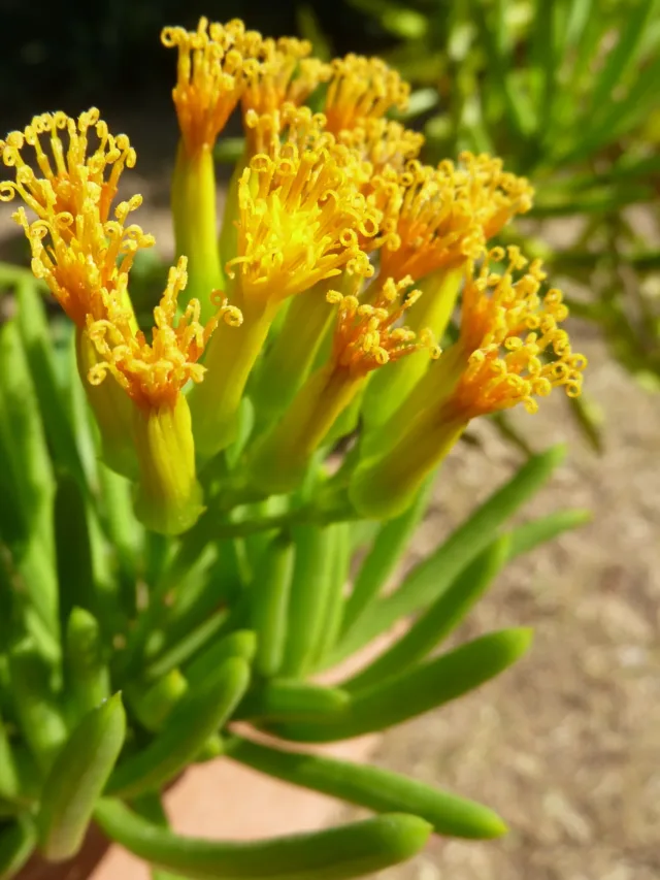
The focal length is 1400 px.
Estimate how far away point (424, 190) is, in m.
0.112
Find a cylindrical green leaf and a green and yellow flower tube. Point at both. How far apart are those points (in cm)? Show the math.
Cylindrical green leaf: at (373, 788), depth ≈ 12.6 cm
Green and yellow flower tube: at (472, 379), depth ≈ 10.9 cm
Gap across the image ≈ 3.7 cm
Depth gap = 12.6 - 10.9 = 1.7 cm
Total distance = sqrt(gap across the image^2 + depth gap^2) = sqrt(3.7^2 + 1.7^2) = 4.1 cm
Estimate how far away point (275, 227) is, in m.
0.104
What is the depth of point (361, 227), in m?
0.103
